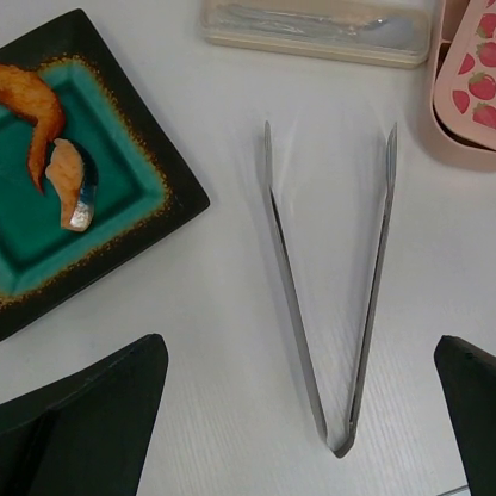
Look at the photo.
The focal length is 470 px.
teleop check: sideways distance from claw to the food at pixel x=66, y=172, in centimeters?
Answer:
19.6 centimeters to the left.
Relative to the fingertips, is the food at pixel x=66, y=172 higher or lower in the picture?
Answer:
Higher.
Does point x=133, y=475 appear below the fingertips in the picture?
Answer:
Yes.
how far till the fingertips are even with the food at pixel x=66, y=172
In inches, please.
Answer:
Approximately 9.0 inches.
